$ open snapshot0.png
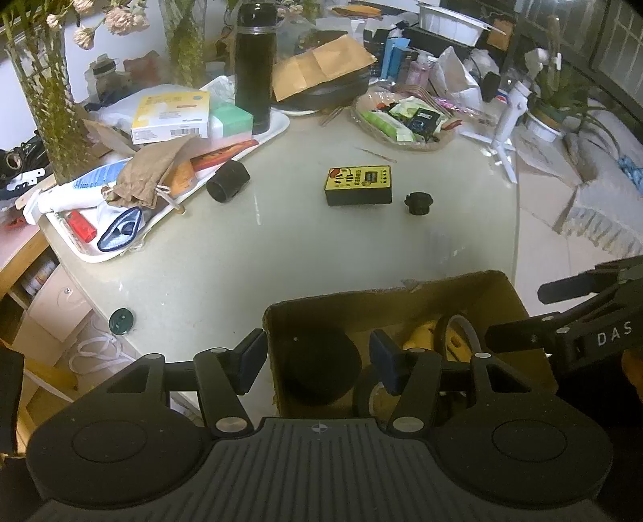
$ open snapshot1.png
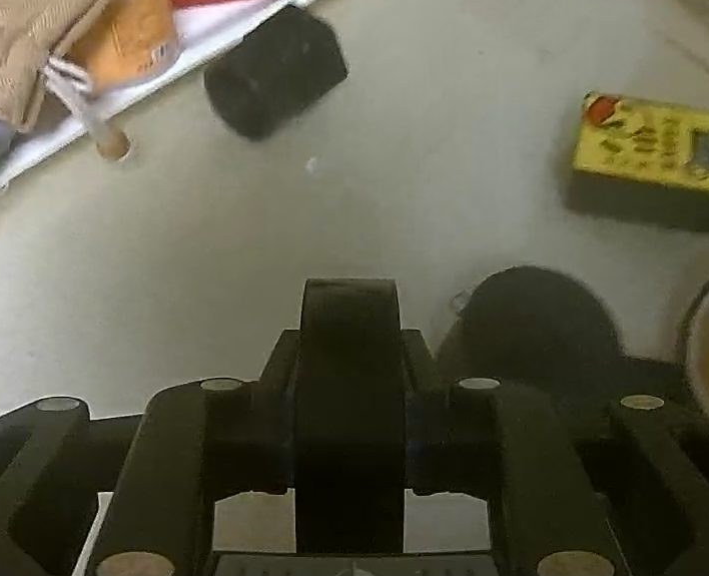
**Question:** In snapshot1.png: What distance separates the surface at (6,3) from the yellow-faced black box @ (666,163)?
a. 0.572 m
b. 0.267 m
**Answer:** b. 0.267 m

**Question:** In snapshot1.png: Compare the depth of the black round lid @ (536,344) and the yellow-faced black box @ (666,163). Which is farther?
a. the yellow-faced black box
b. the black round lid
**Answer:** a. the yellow-faced black box

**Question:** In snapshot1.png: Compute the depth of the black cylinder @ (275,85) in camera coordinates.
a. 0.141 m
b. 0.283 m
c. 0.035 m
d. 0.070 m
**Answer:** b. 0.283 m

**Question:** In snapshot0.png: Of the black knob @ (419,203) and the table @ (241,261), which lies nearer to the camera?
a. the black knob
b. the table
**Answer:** b. the table

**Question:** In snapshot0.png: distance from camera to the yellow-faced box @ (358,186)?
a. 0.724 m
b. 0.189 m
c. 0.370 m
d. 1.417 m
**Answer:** c. 0.370 m

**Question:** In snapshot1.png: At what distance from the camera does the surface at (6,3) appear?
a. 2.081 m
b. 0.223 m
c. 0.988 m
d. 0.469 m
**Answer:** b. 0.223 m

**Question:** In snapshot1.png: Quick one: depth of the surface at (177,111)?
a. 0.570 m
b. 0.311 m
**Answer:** b. 0.311 m

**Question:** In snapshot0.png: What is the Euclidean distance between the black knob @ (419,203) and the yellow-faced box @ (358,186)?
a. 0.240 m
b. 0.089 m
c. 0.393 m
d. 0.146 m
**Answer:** b. 0.089 m

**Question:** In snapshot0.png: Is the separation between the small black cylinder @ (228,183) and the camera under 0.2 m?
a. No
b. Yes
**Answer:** a. No

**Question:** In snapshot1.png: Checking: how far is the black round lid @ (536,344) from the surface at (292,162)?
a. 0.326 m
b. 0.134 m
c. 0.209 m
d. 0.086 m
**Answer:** b. 0.134 m

